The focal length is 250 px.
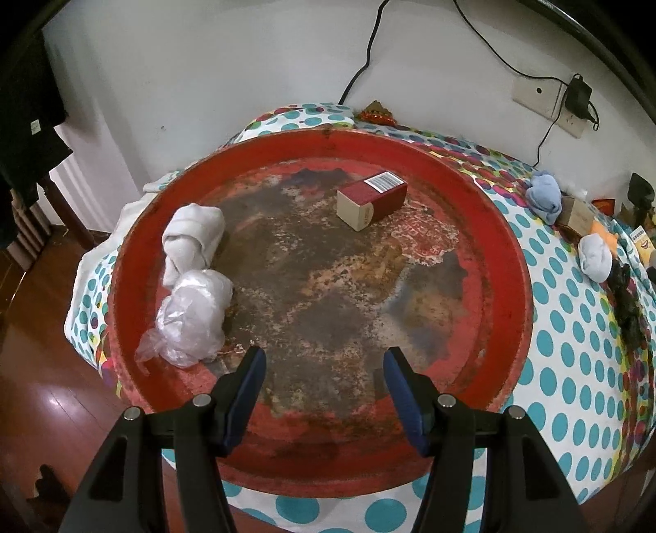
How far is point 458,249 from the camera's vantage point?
20.0 centimetres

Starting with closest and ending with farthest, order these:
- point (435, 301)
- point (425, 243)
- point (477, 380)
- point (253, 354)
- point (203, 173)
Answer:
point (253, 354) → point (477, 380) → point (435, 301) → point (425, 243) → point (203, 173)

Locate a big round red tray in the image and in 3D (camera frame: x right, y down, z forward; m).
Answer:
(509, 262), at (0.145, -0.016, 0.158)

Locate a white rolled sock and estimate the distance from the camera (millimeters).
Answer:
(192, 238), 158 millimeters

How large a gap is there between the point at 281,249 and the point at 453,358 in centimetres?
15.2

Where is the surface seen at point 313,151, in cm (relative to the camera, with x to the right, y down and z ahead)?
(-1.2, -15.6, 26.9)

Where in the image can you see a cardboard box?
(576, 211)

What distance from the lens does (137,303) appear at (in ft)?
0.51

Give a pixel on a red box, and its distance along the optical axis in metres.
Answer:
(371, 199), 0.191 metres

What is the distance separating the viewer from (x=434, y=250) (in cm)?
19.9

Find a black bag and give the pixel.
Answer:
(625, 295)

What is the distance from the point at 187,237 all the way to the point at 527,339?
9.15 inches

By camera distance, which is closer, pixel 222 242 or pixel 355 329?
pixel 355 329

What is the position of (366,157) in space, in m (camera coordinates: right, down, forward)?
(0.050, -0.147, 0.265)

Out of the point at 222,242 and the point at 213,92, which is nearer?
the point at 222,242

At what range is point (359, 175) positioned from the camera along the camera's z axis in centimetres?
25.8

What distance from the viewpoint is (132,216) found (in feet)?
1.49

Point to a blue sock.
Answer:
(545, 197)

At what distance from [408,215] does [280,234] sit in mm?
119

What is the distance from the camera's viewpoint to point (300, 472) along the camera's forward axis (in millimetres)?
91

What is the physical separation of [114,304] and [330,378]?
0.15 m

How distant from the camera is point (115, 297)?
131mm

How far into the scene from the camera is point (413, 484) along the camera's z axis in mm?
104
